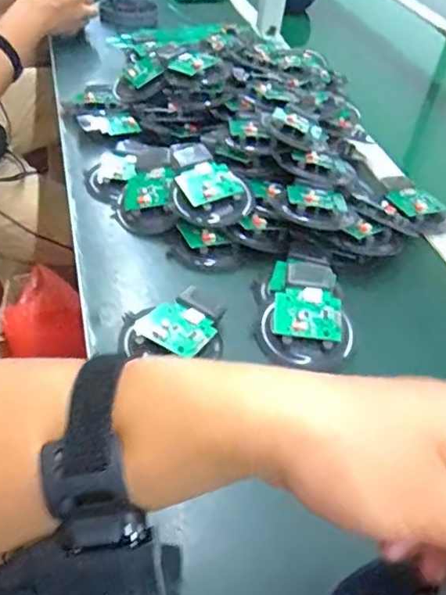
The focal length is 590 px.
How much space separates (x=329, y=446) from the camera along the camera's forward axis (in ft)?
0.81

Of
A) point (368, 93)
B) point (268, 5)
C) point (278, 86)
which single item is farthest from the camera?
point (368, 93)

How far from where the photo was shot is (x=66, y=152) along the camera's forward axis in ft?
2.49

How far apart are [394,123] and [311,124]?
4.819 feet

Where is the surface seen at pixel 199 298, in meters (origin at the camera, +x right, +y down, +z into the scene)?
(-0.023, 0.001, 0.552)

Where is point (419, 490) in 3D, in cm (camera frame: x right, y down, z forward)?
(7.8, 7.7, 23.9)

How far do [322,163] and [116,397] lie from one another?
0.48 meters

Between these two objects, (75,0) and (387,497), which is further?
(75,0)

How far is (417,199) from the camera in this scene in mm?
715

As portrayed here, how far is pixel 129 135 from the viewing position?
785mm

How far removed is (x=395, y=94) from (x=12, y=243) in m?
1.45

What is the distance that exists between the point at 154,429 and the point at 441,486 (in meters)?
0.12

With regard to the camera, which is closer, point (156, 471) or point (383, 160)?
point (156, 471)

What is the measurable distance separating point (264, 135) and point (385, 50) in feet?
4.88

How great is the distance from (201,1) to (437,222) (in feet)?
2.78

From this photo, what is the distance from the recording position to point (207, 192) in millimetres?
629

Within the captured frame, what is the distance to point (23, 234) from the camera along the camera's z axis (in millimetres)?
1063

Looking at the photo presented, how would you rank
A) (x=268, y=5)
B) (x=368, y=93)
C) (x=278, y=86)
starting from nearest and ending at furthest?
(x=278, y=86) → (x=268, y=5) → (x=368, y=93)

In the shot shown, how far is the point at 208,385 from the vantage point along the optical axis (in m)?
0.26

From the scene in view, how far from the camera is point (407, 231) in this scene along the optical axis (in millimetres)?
662

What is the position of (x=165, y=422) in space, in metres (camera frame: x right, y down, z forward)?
(-0.026, 0.055, 0.259)

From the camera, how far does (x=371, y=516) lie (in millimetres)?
241
